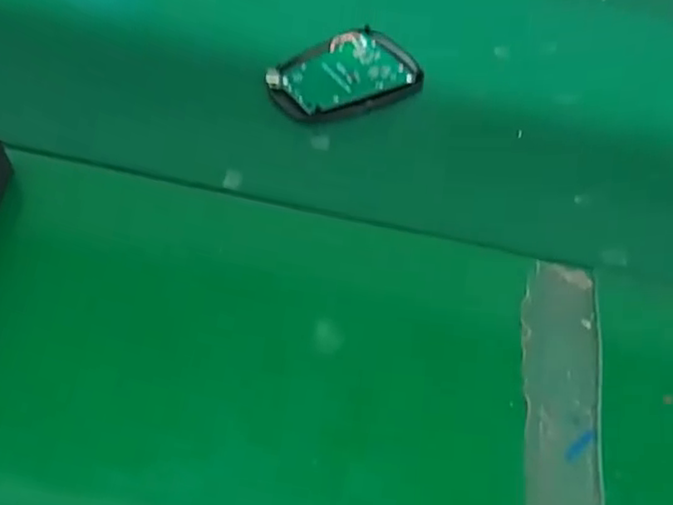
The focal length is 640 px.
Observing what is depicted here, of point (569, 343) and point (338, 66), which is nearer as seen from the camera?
point (569, 343)

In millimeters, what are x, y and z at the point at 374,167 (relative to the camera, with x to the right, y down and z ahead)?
(22, -49, 368)

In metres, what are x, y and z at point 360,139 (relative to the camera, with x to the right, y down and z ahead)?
(0.014, -0.067, 0.380)

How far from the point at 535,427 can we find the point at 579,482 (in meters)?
0.03

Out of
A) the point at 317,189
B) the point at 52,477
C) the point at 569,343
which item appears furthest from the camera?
the point at 317,189

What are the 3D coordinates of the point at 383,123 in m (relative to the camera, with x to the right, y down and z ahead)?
(0.029, -0.079, 0.390)

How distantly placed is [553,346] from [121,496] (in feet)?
0.65

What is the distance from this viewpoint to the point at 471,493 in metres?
0.26

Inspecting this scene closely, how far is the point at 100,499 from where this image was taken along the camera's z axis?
0.24m

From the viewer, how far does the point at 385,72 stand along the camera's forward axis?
0.41 m

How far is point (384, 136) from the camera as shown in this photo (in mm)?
382

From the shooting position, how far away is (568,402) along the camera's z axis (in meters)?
0.28

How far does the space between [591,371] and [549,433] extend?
0.04 m

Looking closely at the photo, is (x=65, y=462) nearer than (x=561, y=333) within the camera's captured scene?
Yes

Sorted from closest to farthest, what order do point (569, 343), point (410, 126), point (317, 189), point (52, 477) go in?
point (52, 477), point (569, 343), point (317, 189), point (410, 126)

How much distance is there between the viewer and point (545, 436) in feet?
0.89

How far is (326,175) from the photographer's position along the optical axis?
0.36 metres

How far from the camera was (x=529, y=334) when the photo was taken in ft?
0.99

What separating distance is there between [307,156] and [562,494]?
0.22m

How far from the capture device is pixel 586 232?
1.170ft

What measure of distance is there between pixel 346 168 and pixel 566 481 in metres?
0.20

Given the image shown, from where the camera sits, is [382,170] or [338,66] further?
[338,66]

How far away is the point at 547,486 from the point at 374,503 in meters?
0.07
